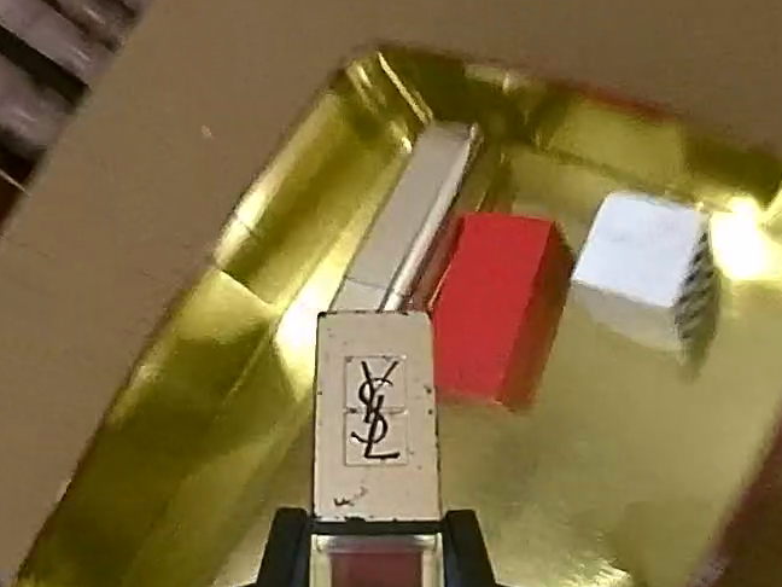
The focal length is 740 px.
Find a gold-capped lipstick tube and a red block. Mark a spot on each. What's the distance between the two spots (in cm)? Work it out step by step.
Gold-capped lipstick tube: pixel (377, 416), depth: about 12.0 cm
Red block: pixel (497, 303), depth: about 22.6 cm
Offset in the image plane: about 4.3 cm
Depth offset = 22.6 - 12.0 = 10.6 cm
Distance = sqrt(offset in the image plane^2 + depth offset^2) = sqrt(4.3^2 + 10.6^2) = 11.4 cm
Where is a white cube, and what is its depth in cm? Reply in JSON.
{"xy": [642, 261], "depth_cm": 19.0}
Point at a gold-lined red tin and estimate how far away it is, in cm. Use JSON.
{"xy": [193, 367], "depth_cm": 26.7}
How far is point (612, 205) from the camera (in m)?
0.199
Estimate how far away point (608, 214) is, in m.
0.200
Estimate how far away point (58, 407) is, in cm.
35.5
